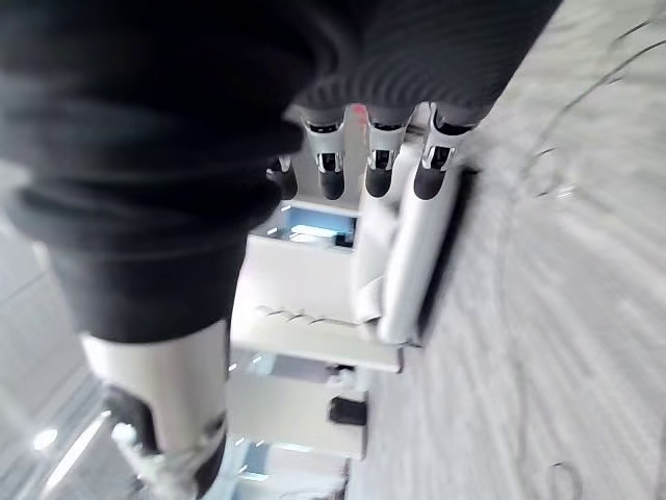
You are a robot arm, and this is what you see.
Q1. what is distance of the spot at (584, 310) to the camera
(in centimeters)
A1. Approximately 18 centimeters.

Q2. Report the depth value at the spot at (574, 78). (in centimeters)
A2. 22 centimeters.

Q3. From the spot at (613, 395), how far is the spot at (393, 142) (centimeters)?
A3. About 16 centimeters.

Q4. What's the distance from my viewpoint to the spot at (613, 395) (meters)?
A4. It's 0.15 meters away.

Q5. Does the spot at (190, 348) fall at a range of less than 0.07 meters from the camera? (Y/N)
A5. N

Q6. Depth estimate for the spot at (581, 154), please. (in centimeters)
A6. Approximately 20 centimeters.

